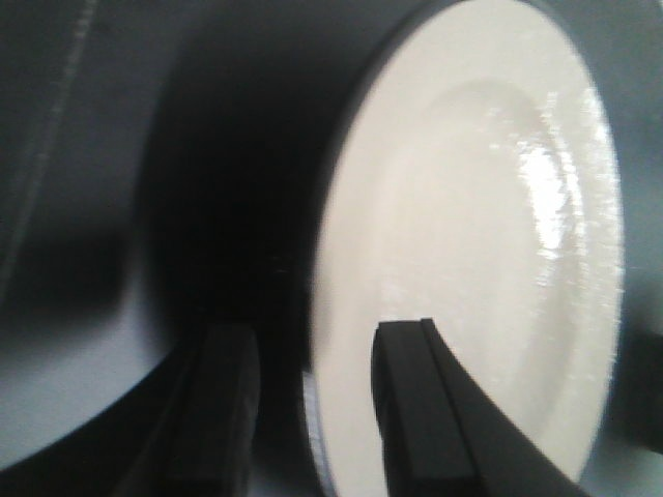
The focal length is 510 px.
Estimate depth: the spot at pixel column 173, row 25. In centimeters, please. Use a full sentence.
The depth of the spot at pixel column 173, row 25 is 13.1 centimeters.

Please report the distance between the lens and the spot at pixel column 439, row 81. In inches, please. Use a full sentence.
The distance between the lens and the spot at pixel column 439, row 81 is 6.9 inches.

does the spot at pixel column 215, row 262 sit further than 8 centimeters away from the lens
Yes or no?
Yes.

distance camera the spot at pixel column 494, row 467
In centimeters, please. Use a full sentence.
The spot at pixel column 494, row 467 sits 6.5 centimeters from the camera.

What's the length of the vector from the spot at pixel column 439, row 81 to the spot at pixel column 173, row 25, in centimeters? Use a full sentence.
A string stretched from the spot at pixel column 439, row 81 to the spot at pixel column 173, row 25 would measure 8.9 centimeters.

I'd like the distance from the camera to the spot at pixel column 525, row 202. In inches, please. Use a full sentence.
Relative to the camera, the spot at pixel column 525, row 202 sits at a depth of 9.2 inches.

